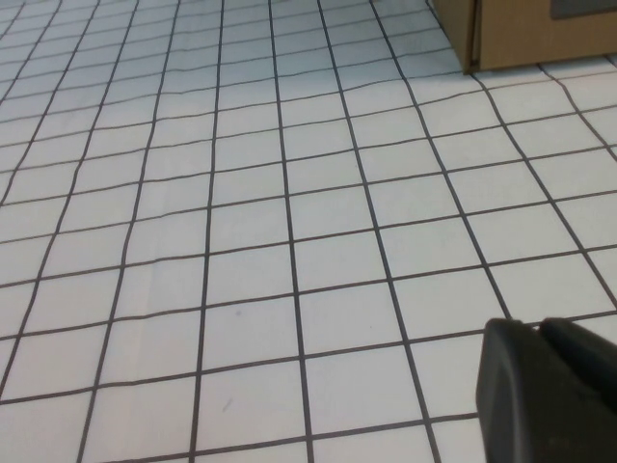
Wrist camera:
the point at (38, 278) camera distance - 0.330 metres
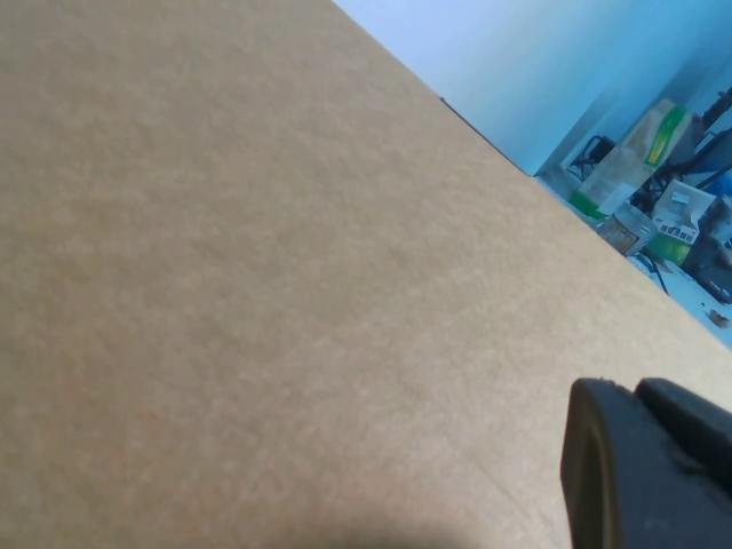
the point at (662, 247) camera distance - 1.155 metres
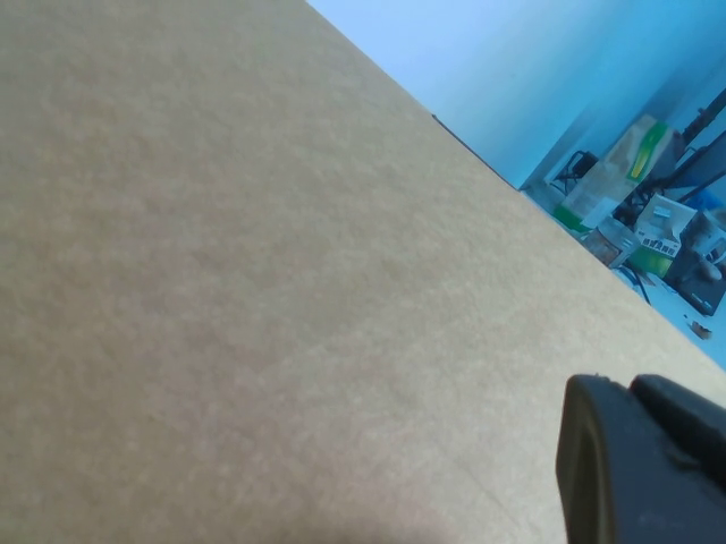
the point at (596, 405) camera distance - 0.104 metres
